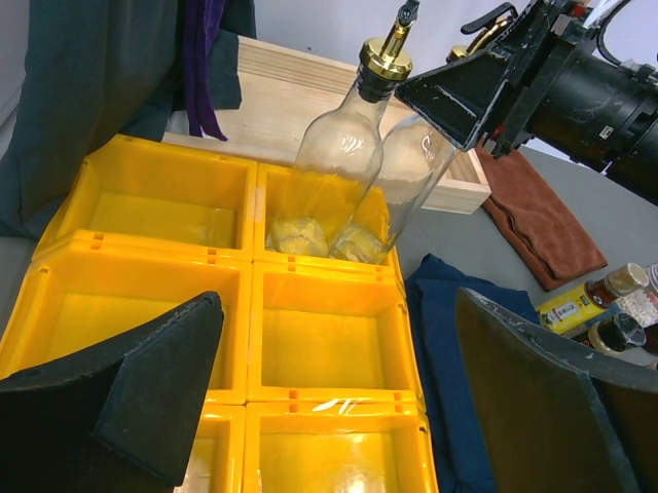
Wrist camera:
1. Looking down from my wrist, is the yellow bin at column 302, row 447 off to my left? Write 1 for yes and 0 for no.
1
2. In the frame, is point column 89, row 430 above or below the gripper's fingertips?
below
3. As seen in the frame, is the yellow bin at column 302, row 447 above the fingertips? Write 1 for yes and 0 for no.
0
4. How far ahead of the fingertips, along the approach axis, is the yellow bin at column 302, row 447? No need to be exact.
1 centimetre
